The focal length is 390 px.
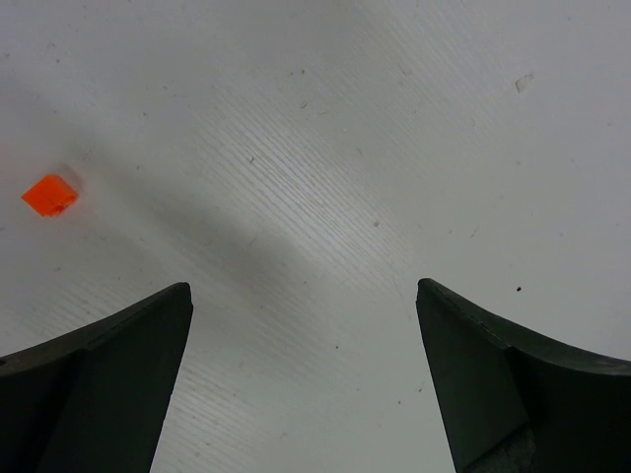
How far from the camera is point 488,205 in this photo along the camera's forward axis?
10.69 inches

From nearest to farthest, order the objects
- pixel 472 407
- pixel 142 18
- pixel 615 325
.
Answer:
pixel 472 407 < pixel 142 18 < pixel 615 325

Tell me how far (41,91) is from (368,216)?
186mm

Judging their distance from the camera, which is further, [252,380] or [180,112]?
[252,380]

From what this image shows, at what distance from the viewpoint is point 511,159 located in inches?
10.72

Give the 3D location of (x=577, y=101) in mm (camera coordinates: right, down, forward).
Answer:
(191, -102, 283)

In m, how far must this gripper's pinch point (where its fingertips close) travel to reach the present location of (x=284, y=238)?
0.09

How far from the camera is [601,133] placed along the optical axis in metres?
0.29

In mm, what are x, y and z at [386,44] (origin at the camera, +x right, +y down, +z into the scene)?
(42, -119, 236)

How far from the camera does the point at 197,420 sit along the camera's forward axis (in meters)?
0.23

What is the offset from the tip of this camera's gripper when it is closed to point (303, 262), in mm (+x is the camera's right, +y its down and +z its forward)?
(-4, -5, 89)

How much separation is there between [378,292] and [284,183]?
3.66 inches

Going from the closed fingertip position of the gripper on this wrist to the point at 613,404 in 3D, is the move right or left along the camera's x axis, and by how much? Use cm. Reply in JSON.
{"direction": "right", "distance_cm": 4.4}

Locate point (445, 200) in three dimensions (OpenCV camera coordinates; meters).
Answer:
(0.086, -0.026, 0.261)

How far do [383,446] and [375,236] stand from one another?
0.491ft

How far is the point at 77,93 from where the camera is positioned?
19.3 centimetres

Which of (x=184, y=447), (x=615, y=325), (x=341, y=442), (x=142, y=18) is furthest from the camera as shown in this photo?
(x=615, y=325)

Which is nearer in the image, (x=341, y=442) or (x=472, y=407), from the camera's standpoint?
(x=472, y=407)

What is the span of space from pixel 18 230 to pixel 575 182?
361 millimetres

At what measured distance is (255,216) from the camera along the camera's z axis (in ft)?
0.74

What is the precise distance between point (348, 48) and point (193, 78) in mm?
91

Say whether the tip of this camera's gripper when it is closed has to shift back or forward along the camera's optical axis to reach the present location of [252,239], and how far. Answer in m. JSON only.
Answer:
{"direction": "forward", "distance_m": 0.078}

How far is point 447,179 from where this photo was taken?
259 millimetres

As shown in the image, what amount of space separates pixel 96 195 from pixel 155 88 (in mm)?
64

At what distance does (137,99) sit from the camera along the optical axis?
0.660ft

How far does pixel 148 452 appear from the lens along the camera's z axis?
0.11m
